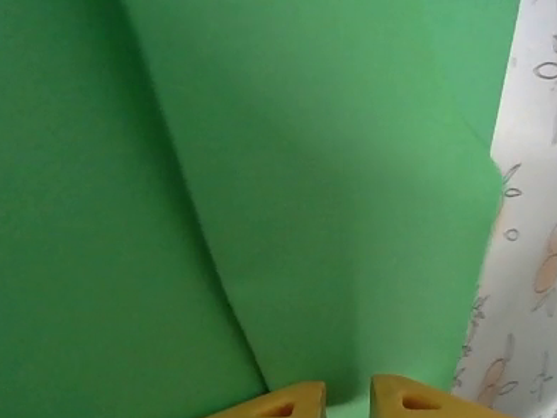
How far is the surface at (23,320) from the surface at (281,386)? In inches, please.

Approximately 1.6 inches.

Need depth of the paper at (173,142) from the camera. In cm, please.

Approximately 6.4 centimetres.

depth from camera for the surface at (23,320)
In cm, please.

Approximately 6.1 centimetres.

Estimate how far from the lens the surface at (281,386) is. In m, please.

Approximately 0.088 metres.

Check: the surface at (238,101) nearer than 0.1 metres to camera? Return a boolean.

True

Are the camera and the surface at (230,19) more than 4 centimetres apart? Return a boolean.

True

